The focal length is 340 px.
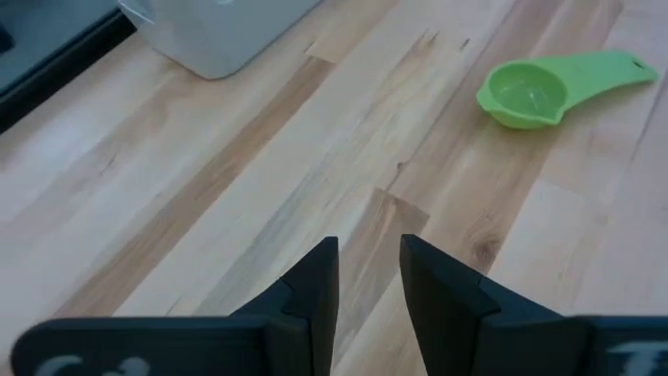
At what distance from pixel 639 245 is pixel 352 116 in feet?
0.656

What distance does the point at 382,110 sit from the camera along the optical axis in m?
0.265

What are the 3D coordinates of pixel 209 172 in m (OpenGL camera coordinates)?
(-0.095, 0.014, -0.250)

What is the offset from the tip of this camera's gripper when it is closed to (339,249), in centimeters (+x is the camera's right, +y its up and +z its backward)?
(-0.8, -1.7, -10.1)

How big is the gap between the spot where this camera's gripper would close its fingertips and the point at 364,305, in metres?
0.094

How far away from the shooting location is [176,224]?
0.754ft

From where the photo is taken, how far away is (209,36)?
26.1 centimetres

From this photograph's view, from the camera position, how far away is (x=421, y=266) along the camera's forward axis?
0.274 ft

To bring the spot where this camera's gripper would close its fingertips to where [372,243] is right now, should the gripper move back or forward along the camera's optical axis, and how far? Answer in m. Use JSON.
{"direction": "forward", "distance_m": 0.101}

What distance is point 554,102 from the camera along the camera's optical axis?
0.749 ft

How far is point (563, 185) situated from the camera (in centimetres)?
21.8

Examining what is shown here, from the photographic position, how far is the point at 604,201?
0.210 metres

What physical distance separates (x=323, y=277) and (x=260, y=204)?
0.165 m

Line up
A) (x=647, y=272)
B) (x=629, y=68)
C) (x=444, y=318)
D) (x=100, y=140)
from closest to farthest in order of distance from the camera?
(x=444, y=318)
(x=647, y=272)
(x=629, y=68)
(x=100, y=140)

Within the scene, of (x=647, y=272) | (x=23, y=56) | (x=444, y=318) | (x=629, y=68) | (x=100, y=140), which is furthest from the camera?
(x=23, y=56)

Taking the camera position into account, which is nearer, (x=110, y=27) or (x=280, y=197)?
(x=280, y=197)

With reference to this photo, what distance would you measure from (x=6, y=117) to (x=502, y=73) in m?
0.420

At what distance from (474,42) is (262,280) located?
10.41 inches

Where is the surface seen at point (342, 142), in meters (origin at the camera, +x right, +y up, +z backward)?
(0.004, 0.036, -0.253)

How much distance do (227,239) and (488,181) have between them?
6.99 inches

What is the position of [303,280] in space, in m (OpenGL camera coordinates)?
(-0.007, -0.019, -0.073)

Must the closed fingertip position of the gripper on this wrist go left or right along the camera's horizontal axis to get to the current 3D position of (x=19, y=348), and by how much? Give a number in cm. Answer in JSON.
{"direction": "left", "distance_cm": 4.4}

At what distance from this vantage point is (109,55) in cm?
33.8

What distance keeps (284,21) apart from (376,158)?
0.173 meters

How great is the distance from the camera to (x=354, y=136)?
25.5 centimetres

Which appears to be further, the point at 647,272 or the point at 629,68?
the point at 629,68

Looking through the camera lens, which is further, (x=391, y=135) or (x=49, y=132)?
(x=49, y=132)
